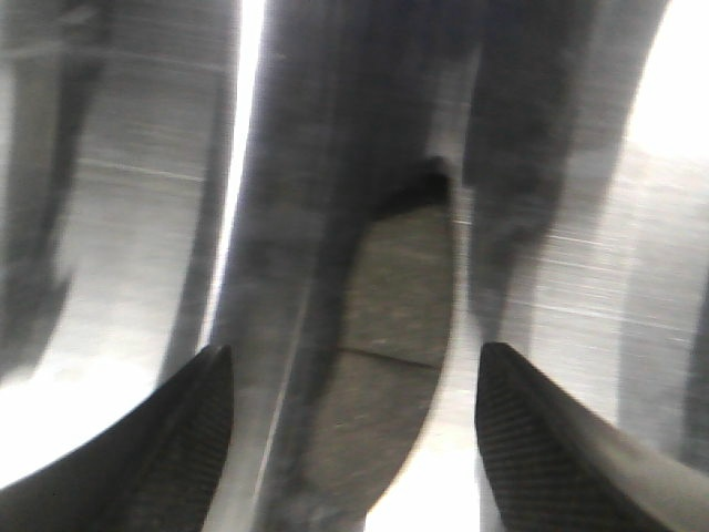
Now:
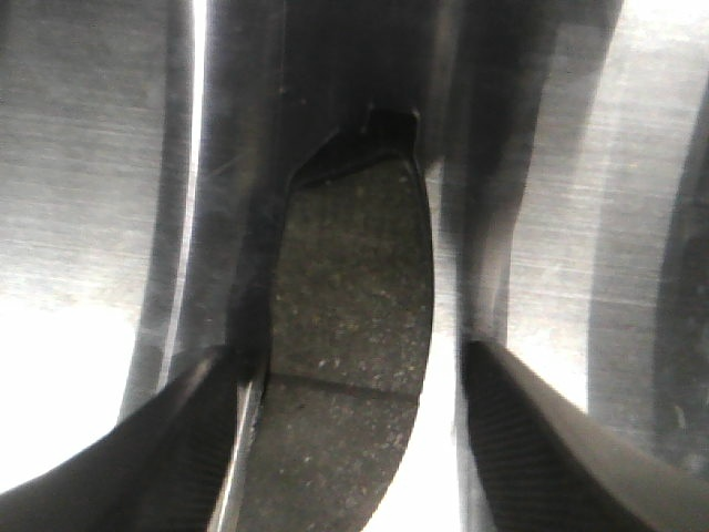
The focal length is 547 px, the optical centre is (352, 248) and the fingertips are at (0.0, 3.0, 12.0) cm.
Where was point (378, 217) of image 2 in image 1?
[428, 240]
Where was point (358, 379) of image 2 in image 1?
[408, 354]
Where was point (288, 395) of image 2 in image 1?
[352, 364]
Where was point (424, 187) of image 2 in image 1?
[451, 226]
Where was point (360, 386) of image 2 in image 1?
[409, 360]
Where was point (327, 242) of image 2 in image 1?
[390, 255]
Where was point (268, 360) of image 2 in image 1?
[339, 338]
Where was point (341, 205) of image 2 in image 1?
[402, 231]
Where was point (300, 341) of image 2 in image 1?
[364, 325]
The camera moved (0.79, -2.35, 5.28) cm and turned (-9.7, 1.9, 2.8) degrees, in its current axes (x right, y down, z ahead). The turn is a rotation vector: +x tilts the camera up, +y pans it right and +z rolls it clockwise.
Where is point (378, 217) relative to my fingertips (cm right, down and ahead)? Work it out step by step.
Match in image 1: (428, 240)
Lens distortion: small
Corrected for the turn = (428, 240) rotated by (9.7, -1.9, -2.8) degrees = (408, 143)
Shift in y = 143 - 217 = -74 px
Pixels from centre = 143 - 248 = -105 px
Depth = (focal length * move down - pixels from centre * move ahead) / shift = (547 * (-2.35) - (-105) * 5.28) / (-74) = (-1285.45 - (-554.4)) / (-74) = -731.05 / (-74) = 9.9 cm
Right of the camera = (x - centre x) * depth / focal length = (378 - 352) * 9.9 / 547 = 0.5 cm
Down from the camera = (y - centre y) * depth / focal length = (217 - 248) * 9.9 / 547 = -0.6 cm
Offset = (right, down, depth) - fingertips = (0.5, -0.6, 9.9) - (0.0, 3.0, 12.0) = (0.5, -3.6, -2.1) cm
Between the fingers? no
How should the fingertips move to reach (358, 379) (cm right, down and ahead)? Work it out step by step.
Match in image 1: (408, 354)
Lens distortion: small
Corrected for the turn = (408, 354) rotated by (9.7, -1.9, -2.8) degrees = (392, 258)
Shift in y = 258 - 379 = -121 px
Pixels from centre = 258 - 248 = 10 px
Depth = (focal length * move down - pixels from centre * move ahead) / shift = (547 * (-2.35) - 10 * 5.28) / (-121) = (-1285.45 - 52.8) / (-121) = -1338.25 / (-121) = 11.1 cm
Right of the camera = (x - centre x) * depth / focal length = (358 - 352) * 11.1 / 547 = 0.1 cm
Down from the camera = (y - centre y) * depth / focal length = (379 - 248) * 11.1 / 547 = 2.7 cm
Offset = (right, down, depth) - fingertips = (0.1, 2.7, 11.1) - (0.0, 3.0, 12.0) = (0.1, -0.3, -0.9) cm
Between the fingers? yes
